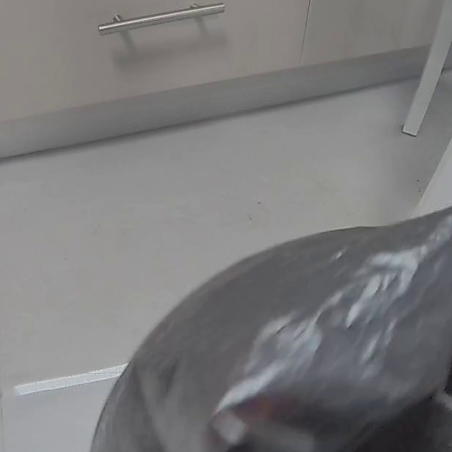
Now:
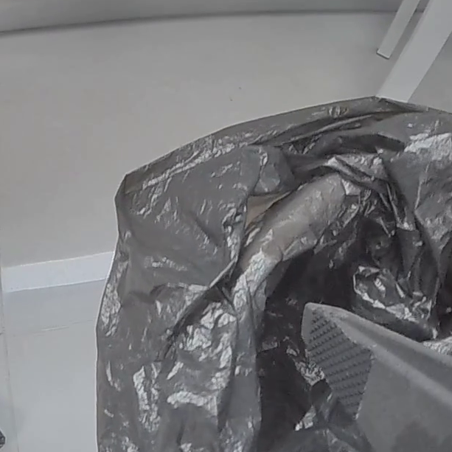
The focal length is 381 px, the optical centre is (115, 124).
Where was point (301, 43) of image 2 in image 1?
[320, 136]
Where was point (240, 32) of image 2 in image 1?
[253, 133]
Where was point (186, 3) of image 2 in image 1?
[193, 109]
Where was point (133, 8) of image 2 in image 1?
[136, 121]
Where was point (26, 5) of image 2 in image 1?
[23, 130]
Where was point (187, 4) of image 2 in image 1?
[194, 110]
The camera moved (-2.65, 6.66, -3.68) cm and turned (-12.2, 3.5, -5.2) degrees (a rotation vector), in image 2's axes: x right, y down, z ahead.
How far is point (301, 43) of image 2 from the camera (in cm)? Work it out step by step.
Match in image 1: (320, 136)
Lens distortion: too large to triangulate
Estimated depth ~ 62.5 cm
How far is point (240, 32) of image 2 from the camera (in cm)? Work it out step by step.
Match in image 1: (253, 133)
Lens distortion: too large to triangulate
Estimated depth ~ 63.9 cm
